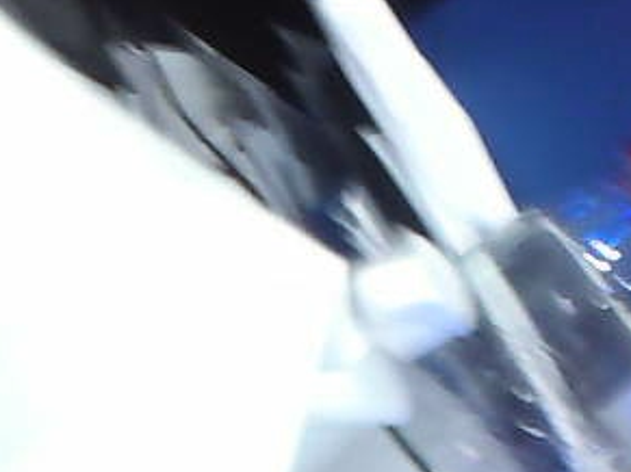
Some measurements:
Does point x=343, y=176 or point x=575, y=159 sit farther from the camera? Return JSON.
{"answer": "point x=575, y=159"}

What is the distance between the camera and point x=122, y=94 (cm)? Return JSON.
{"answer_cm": 54.3}

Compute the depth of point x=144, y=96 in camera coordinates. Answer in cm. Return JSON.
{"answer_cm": 55.0}

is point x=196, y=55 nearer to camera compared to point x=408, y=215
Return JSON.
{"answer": false}

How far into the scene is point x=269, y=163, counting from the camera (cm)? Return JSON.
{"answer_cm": 55.6}

